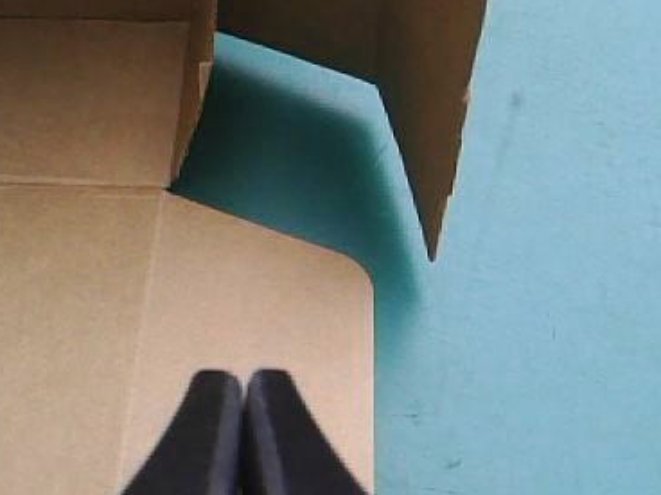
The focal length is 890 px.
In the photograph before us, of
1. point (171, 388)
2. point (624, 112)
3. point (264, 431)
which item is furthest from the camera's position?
point (624, 112)

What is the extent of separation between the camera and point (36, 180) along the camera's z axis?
0.40 m

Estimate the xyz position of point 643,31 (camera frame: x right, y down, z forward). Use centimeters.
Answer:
(15.9, -11.2, 47.4)

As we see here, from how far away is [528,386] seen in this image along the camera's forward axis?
376 mm

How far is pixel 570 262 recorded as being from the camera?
405 mm

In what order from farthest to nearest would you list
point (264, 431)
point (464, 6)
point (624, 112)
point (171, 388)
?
point (624, 112) > point (171, 388) > point (464, 6) > point (264, 431)

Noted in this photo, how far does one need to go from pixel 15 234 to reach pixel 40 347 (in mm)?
57

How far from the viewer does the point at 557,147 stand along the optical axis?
1.426 feet

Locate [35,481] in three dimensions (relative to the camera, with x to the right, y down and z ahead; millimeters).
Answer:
(-113, 90, 335)

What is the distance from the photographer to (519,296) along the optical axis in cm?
39.5

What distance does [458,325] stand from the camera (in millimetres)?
387

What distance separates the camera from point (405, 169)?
1.311 ft

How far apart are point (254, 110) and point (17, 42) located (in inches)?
4.91

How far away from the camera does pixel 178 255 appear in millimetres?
388

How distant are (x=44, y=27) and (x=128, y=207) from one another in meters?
0.11

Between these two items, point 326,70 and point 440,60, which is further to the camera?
point 326,70

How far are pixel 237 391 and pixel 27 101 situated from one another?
13.60 inches

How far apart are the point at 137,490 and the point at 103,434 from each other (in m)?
0.27

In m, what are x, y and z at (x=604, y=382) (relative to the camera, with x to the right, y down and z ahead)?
(0.109, 0.054, 0.378)

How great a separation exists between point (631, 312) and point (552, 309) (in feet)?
0.11

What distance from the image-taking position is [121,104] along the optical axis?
42.0 centimetres

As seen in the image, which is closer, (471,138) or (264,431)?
(264,431)

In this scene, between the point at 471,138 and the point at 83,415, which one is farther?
the point at 471,138
